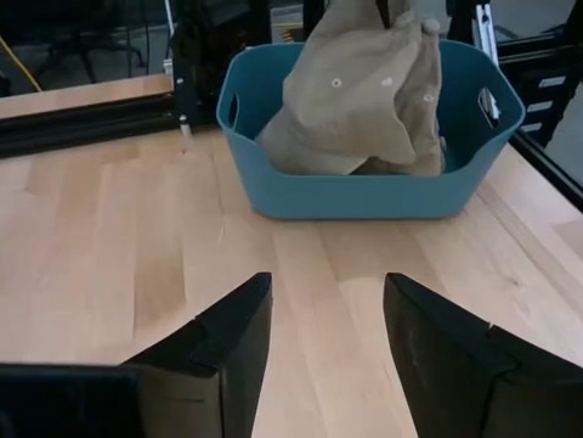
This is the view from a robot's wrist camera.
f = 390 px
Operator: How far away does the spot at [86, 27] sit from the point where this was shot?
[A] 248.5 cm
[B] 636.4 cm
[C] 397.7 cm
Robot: A
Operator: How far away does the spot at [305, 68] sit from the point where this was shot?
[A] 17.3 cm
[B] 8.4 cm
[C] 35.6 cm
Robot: C
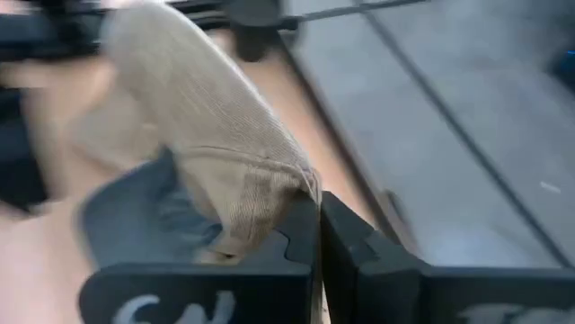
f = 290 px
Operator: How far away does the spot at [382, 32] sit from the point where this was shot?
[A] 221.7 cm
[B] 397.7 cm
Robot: A
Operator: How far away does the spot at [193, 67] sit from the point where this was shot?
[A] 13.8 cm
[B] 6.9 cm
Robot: A
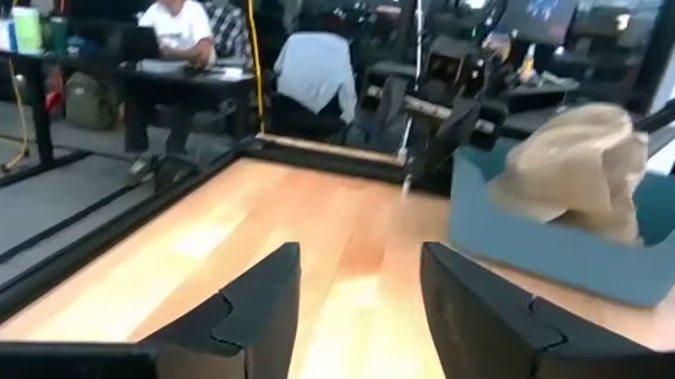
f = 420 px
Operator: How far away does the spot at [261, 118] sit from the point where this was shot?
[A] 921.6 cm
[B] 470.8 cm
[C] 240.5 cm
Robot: C
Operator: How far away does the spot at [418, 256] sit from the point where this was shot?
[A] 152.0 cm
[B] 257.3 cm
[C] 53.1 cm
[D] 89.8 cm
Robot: C
